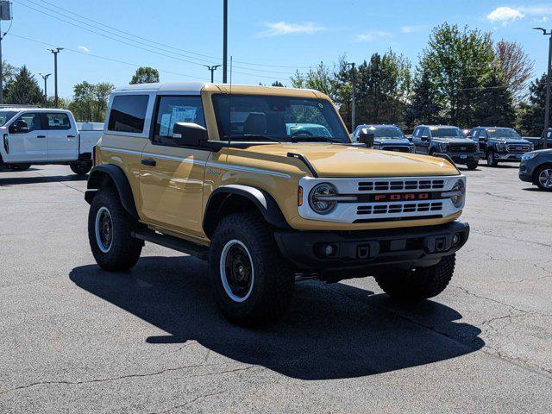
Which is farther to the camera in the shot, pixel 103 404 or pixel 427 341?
pixel 427 341

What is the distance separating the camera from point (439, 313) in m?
6.04

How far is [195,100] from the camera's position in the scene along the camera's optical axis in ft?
21.3

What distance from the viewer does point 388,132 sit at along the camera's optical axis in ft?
94.7

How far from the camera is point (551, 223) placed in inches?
474

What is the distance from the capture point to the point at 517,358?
4840 mm

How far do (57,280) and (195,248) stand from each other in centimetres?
179

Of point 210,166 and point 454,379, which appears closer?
point 454,379

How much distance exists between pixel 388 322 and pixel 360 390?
1.66 m

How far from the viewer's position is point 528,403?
400cm

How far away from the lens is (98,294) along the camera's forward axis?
656 centimetres

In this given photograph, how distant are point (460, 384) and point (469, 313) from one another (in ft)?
5.95

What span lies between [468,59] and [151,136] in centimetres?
6976

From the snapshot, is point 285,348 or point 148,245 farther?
point 148,245

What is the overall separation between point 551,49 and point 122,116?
119ft

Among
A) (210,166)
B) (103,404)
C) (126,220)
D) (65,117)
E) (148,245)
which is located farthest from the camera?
(65,117)

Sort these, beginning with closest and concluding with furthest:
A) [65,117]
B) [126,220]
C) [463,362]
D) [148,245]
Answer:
[463,362]
[126,220]
[148,245]
[65,117]

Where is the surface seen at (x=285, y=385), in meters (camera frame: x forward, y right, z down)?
(4.24, 0.06, 1.09)

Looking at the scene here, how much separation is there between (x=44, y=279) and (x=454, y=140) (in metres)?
24.3

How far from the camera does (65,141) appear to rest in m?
21.2

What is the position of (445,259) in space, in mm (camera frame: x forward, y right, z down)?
(6047, 1481, 456)

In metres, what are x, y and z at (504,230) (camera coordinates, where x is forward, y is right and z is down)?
(11.12, 3.67, 0.38)

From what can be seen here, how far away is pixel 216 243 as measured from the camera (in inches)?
223
